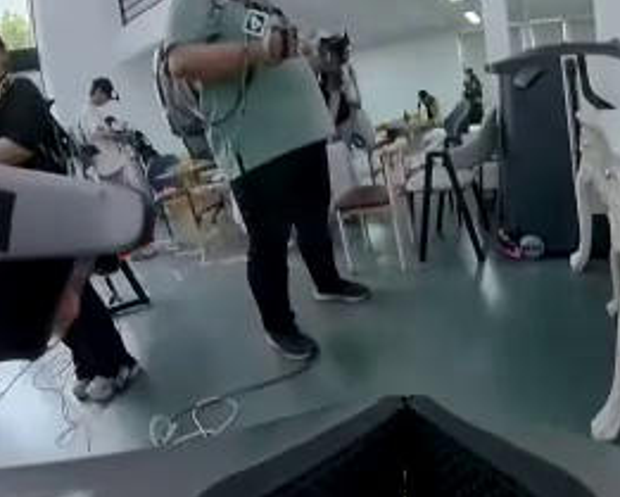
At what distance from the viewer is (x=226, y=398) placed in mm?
1405

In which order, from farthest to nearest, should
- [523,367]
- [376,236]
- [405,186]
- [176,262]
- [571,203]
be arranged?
[176,262]
[376,236]
[405,186]
[571,203]
[523,367]

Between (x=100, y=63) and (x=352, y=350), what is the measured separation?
5925 millimetres

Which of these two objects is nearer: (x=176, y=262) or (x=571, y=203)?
(x=571, y=203)

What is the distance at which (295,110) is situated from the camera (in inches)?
48.12

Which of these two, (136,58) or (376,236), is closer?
(376,236)

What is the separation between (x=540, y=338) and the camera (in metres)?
1.15

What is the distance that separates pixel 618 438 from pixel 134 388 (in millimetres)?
1865

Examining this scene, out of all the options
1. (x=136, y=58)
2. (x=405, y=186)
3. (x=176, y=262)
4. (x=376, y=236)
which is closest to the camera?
(x=405, y=186)

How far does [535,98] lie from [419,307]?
1.14 m

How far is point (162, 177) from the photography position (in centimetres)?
338.6

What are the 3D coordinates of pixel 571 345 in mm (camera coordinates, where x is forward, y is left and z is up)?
(1053, -924, -376)

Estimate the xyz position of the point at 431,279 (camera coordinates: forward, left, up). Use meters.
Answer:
(1.792, -0.622, -0.167)

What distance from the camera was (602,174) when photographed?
33.25 inches

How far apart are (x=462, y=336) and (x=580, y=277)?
0.70 meters

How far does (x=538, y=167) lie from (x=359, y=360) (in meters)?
1.24

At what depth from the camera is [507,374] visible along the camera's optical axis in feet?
3.52

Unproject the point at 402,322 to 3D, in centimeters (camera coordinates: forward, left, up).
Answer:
(154.0, -39.9, -33.2)

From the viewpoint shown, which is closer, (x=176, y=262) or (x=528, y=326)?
(x=528, y=326)

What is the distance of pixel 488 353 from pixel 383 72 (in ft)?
21.06

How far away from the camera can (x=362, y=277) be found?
2025 millimetres

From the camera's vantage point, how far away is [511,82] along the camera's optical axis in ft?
4.61

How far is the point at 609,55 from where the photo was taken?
1.12 metres
